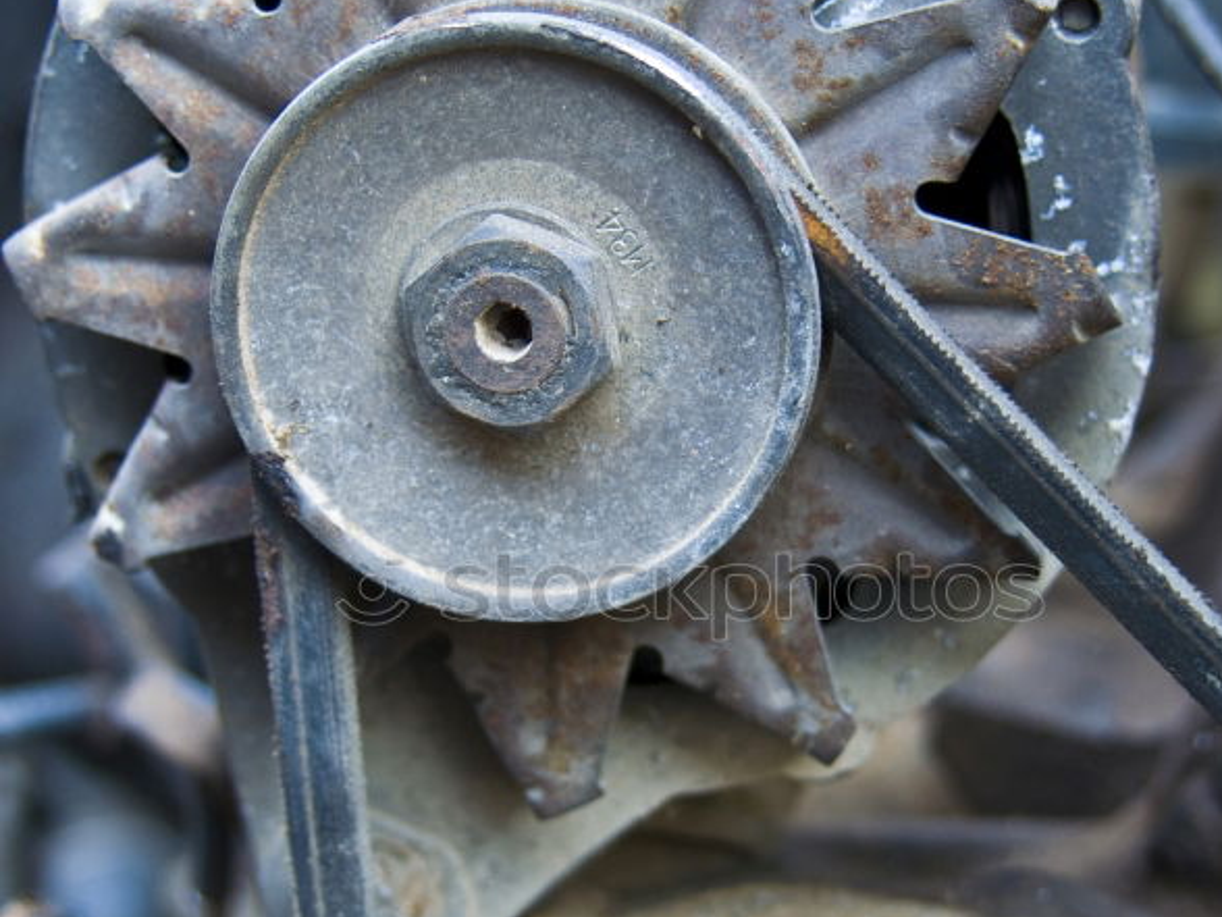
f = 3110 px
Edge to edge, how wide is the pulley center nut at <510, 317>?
2.3 centimetres.
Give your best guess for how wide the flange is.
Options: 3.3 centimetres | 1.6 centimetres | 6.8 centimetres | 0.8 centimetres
6.8 centimetres
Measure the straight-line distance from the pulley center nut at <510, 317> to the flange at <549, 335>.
0.6 centimetres.
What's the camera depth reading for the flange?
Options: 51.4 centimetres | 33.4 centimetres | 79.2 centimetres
33.4 centimetres
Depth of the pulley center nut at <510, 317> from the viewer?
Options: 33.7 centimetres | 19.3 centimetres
33.7 centimetres
